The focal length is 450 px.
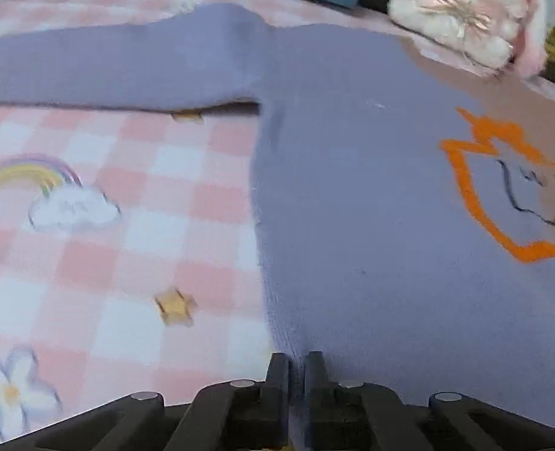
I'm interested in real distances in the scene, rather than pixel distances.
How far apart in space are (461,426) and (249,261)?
0.14 metres

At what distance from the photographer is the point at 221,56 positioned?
31.0 cm

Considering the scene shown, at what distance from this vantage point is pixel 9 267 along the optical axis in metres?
0.17

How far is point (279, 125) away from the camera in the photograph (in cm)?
26.7

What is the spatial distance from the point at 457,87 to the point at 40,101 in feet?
1.11

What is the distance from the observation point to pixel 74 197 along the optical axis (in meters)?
0.20

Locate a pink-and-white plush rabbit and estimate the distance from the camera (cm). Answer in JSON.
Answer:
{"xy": [463, 2], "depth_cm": 43.6}

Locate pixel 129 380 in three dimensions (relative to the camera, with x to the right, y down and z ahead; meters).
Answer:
(-0.055, 0.056, 0.151)

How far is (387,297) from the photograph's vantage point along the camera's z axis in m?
0.19

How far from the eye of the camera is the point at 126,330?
16.5 cm

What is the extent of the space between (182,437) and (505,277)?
18.3cm

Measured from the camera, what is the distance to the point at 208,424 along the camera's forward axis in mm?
80

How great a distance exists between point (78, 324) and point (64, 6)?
34.7cm

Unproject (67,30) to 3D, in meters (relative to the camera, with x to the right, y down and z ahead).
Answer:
(-0.170, -0.158, 0.310)

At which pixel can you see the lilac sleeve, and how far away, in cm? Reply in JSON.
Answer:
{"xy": [78, 68], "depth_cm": 27.7}

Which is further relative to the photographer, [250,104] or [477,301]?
[250,104]

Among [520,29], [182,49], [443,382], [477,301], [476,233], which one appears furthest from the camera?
[520,29]

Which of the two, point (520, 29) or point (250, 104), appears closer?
point (250, 104)

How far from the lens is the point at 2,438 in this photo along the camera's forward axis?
4.85 inches
